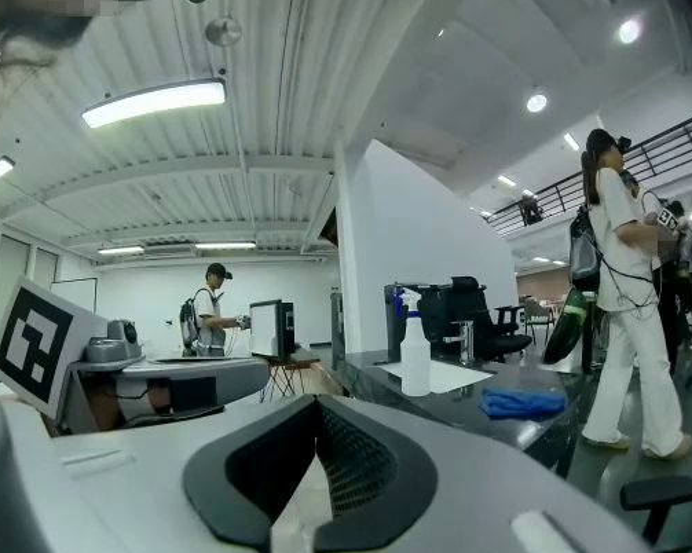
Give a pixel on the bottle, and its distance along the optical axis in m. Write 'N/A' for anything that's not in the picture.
(417, 356), 0.50 m

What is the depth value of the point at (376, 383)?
0.64 m.

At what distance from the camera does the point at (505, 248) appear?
3.93 m.

